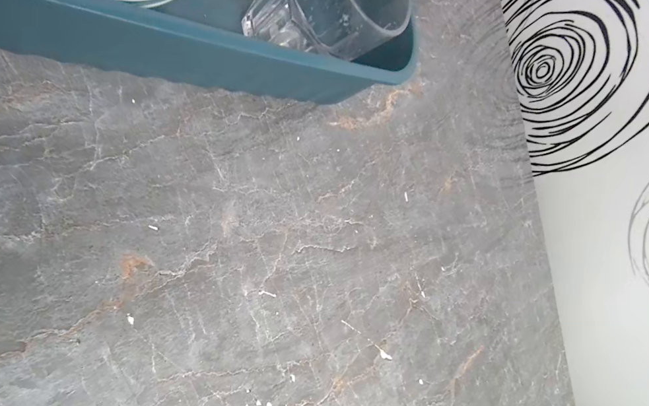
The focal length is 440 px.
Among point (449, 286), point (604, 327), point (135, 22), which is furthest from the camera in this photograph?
point (604, 327)

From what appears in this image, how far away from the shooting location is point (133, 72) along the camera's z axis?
0.258 metres

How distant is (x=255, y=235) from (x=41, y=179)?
0.140 meters

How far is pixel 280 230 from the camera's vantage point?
323 mm

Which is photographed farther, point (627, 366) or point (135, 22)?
point (627, 366)

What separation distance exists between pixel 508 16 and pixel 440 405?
0.628 meters

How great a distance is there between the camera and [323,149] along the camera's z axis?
0.382 metres

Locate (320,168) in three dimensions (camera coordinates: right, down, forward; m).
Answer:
(-0.007, -0.023, 0.375)

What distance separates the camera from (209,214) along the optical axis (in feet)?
0.920

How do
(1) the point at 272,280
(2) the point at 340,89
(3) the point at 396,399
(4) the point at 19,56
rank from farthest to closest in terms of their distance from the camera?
(3) the point at 396,399
(2) the point at 340,89
(1) the point at 272,280
(4) the point at 19,56

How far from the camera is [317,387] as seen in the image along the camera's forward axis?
12.25 inches

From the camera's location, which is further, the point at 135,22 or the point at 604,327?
the point at 604,327

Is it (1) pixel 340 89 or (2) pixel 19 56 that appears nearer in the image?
(2) pixel 19 56

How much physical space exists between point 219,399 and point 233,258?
0.280ft

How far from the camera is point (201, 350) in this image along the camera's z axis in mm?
249

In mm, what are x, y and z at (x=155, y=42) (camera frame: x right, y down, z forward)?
(-83, -71, 215)

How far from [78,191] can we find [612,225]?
2.340ft

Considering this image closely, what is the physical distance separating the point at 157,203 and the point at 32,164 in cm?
7.0

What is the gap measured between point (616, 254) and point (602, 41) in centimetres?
27.7

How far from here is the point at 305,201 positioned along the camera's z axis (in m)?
0.351

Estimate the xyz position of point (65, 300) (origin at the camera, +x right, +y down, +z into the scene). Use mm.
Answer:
(-131, 45, 199)

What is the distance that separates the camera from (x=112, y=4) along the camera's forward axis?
0.182m

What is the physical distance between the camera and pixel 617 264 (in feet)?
2.286
